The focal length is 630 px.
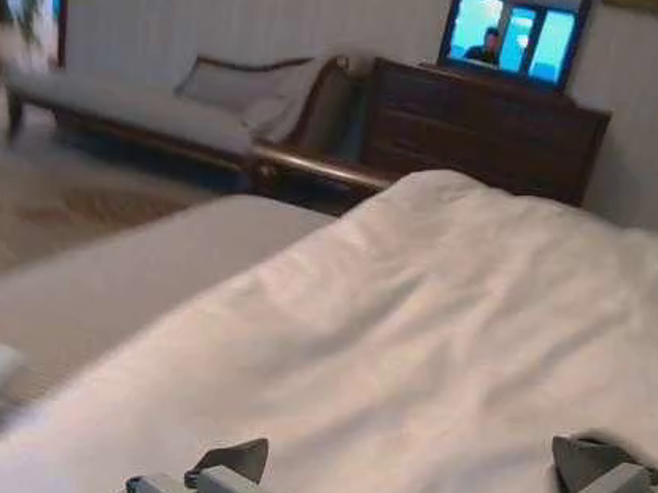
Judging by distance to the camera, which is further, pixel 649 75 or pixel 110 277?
pixel 649 75

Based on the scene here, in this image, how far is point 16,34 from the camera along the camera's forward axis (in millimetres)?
5022

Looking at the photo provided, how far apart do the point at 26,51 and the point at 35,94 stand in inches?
70.96

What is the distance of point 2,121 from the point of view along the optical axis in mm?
3886

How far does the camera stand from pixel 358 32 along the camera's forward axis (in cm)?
355.9

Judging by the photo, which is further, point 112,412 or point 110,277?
point 110,277

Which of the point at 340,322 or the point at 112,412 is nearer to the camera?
the point at 112,412

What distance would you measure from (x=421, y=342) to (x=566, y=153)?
2545 mm

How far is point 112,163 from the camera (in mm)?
3497

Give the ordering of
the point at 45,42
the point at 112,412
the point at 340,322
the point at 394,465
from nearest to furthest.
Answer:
the point at 112,412 < the point at 394,465 < the point at 340,322 < the point at 45,42

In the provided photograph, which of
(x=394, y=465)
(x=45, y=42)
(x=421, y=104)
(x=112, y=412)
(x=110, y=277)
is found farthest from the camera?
(x=45, y=42)

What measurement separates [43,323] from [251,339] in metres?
0.493

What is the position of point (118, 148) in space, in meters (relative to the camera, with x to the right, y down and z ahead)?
(-1.213, -0.560, 3.830)

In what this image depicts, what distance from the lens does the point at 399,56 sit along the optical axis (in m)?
3.512

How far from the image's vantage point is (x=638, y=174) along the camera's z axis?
3269 mm

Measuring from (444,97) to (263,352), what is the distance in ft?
8.955

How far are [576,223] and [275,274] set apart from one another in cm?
88.4

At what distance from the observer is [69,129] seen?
4.063m

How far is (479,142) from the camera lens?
303.4 centimetres

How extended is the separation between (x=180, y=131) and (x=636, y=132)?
235.0 centimetres

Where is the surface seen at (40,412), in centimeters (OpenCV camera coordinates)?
(-16.8, 9.8, 37.3)

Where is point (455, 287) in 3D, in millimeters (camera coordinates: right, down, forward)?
(167, 53, 817)

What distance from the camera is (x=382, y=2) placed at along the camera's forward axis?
349.0 centimetres
